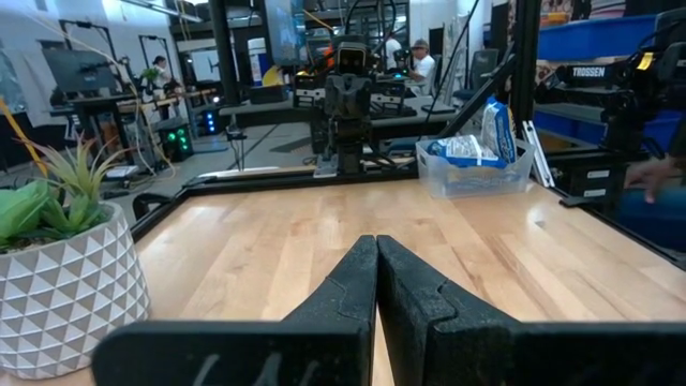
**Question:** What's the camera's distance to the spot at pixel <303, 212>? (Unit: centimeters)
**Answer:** About 62.7 centimeters

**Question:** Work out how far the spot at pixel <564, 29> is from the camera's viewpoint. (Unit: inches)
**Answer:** About 90.3 inches

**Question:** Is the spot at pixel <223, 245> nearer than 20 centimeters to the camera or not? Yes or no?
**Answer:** No

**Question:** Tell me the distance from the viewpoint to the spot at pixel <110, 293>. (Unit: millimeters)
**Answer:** About 322 millimeters

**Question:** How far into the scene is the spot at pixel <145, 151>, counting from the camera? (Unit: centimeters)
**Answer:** About 431.8 centimeters

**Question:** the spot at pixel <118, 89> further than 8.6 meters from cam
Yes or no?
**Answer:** No

